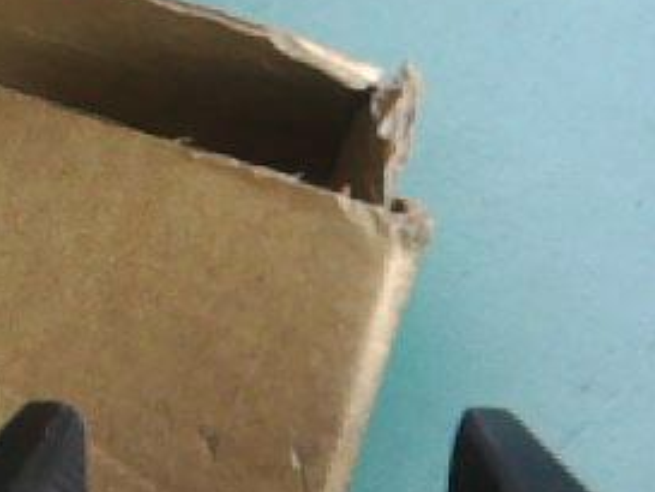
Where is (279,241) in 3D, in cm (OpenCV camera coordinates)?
(-0.6, -0.1, 14.7)

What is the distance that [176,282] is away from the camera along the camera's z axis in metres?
0.159

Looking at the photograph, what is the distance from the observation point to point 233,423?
0.484ft

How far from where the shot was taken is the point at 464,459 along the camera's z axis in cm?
11.3

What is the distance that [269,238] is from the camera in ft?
0.487

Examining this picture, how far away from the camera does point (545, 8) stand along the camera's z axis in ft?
0.819

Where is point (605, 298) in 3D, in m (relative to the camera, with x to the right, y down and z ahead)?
(0.058, 0.011, 0.254)

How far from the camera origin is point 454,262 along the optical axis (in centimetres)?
25.3

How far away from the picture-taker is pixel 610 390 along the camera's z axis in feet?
0.836

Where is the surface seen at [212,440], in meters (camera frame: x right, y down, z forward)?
(-0.014, 0.024, 0.149)

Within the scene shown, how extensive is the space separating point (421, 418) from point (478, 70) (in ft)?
0.244

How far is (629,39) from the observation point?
250 millimetres

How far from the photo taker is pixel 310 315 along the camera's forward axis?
5.62 inches

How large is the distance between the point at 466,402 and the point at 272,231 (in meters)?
0.117
